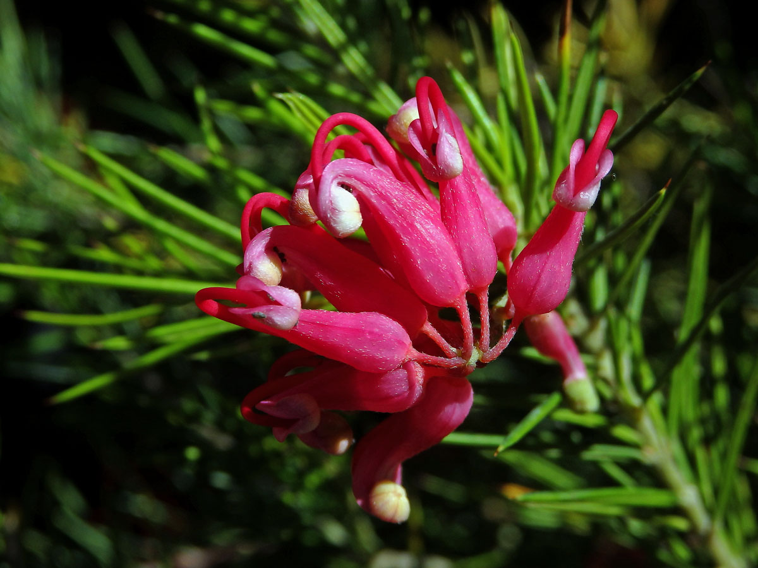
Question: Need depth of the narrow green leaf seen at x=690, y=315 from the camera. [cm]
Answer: 8.3 centimeters

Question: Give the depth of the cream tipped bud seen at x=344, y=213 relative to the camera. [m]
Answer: 0.065 meters

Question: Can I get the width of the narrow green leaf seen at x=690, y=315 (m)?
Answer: 0.001 meters

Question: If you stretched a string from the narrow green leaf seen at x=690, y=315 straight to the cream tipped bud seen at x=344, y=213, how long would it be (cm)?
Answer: 3.5 centimeters

